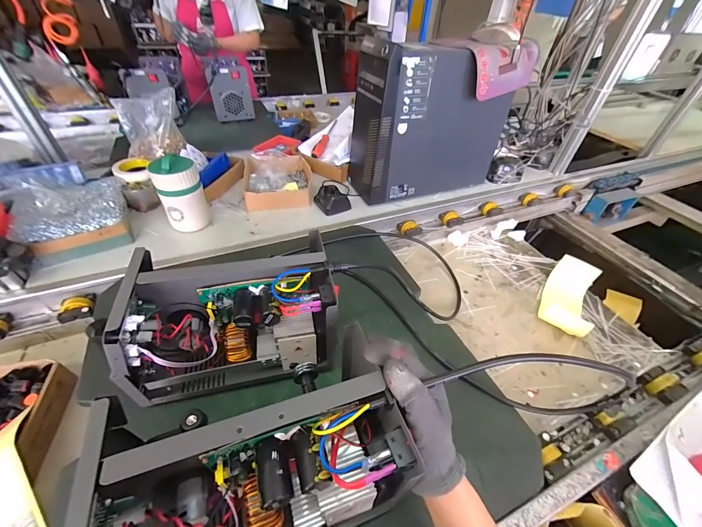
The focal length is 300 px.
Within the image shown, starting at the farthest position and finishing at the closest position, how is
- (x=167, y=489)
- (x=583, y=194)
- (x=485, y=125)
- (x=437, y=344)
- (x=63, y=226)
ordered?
(x=583, y=194) → (x=485, y=125) → (x=63, y=226) → (x=437, y=344) → (x=167, y=489)

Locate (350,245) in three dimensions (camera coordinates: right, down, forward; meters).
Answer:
(0.000, -0.042, 0.710)

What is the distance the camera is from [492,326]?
67.2cm

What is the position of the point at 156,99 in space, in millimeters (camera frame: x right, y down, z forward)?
(-531, -448, 815)

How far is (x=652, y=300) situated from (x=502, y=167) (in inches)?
22.85

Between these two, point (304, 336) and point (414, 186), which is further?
point (414, 186)

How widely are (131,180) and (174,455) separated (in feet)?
2.688

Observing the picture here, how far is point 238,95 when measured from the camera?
1.249 meters

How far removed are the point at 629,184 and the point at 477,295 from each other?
3.224 ft

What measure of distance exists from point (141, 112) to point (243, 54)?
0.966m

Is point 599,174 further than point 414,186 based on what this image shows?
Yes

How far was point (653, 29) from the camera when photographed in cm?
80.9

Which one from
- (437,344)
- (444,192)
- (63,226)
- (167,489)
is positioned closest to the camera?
(167,489)

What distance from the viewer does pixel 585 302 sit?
74.5 centimetres

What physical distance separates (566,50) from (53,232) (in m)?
1.497

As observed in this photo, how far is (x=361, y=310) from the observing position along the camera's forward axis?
0.575 m

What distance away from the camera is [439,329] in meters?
0.544

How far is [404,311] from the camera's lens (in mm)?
578

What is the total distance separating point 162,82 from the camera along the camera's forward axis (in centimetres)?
115.0

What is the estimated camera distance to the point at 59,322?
57.6cm

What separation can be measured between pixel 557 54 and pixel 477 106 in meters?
0.527

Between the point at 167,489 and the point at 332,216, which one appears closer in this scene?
the point at 167,489

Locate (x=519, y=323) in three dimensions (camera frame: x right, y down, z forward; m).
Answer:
(0.386, 0.138, 0.684)
